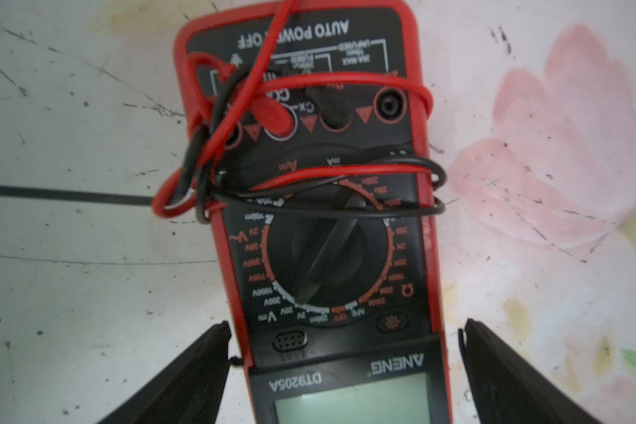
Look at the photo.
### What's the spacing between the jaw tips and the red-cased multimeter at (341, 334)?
My estimate: 0.3 centimetres.

